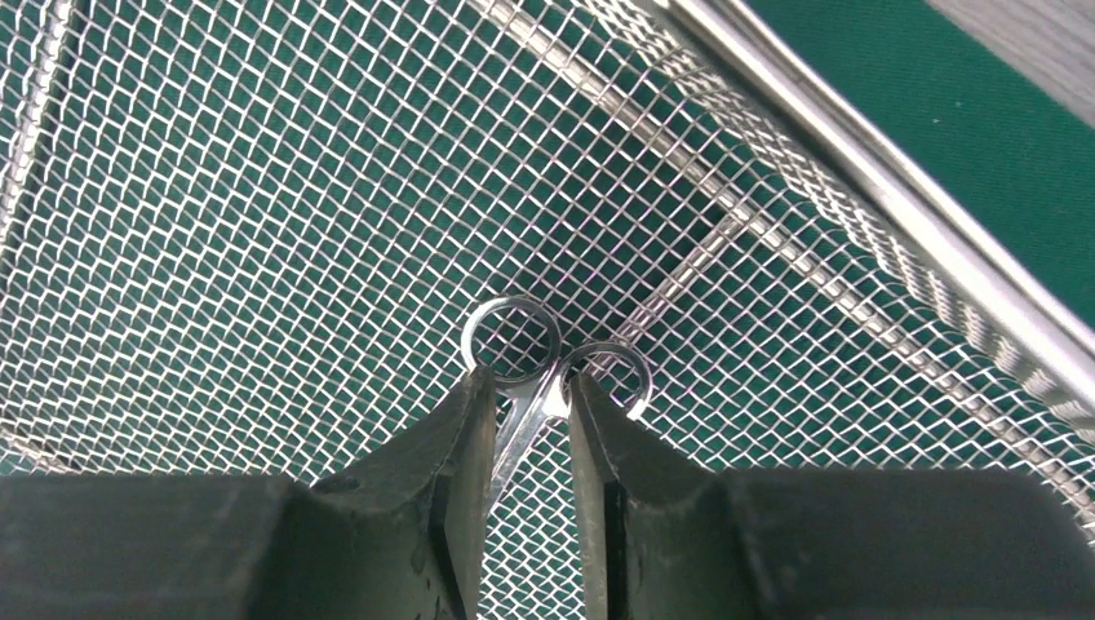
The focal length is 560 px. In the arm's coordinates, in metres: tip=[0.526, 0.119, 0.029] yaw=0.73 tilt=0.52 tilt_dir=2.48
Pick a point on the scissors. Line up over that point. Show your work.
Scissors: pixel (533, 390)
Spot straight below the gripper: (531, 377)
Offset right in the image ≈ 0.001 m
Offset up in the image ≈ -0.003 m
Image right, in the arm's axes = (cos(yaw), sin(yaw)) = (cos(0.73), sin(0.73)) = (0.745, 0.667)
Image up, in the arm's axes = (-sin(yaw), cos(yaw)) = (-0.667, 0.745)
Move = offset right × image right + offset up × image up = 0.001 × (0.745, 0.667) + (-0.003) × (-0.667, 0.745) = (0.003, -0.002) m
Target = tip + move = (0.526, 0.119) + (0.003, -0.002) = (0.529, 0.117) m
Distance to move = √(0.003² + (-0.002)²) = 0.004 m
Lined up already (within 0.02 m)? 0.004 < 0.02, so yes
